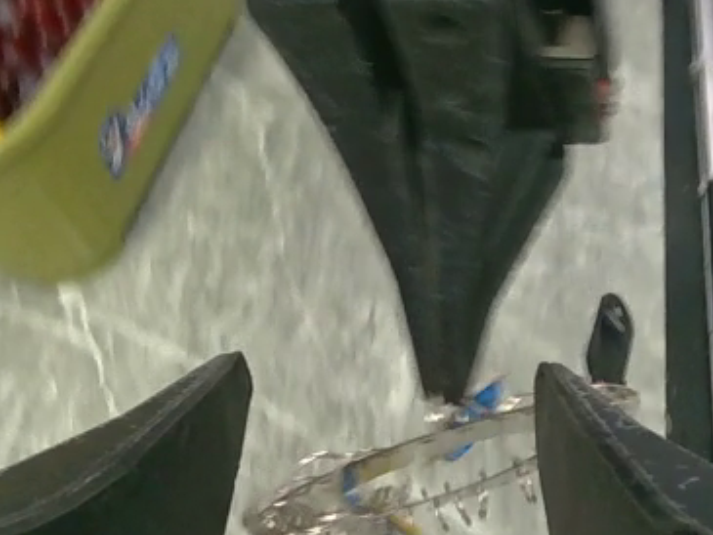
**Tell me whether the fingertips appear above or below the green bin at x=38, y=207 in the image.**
below

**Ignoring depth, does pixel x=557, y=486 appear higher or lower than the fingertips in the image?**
lower

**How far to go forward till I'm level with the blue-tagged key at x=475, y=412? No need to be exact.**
3 centimeters

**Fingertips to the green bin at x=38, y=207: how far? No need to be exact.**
40 centimeters

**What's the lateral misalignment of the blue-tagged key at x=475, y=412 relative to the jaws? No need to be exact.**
right by 2 centimeters

